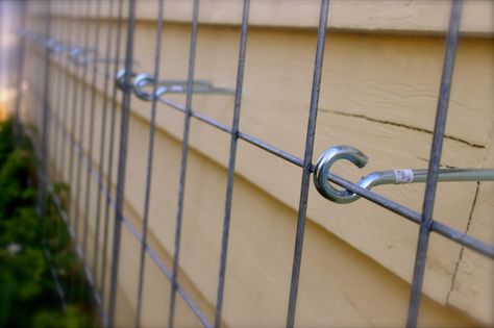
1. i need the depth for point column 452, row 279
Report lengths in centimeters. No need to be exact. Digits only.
71
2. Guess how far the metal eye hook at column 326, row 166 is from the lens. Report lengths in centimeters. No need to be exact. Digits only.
65
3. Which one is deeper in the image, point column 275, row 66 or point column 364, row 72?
point column 275, row 66
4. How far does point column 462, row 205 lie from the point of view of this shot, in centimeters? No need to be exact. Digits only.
70
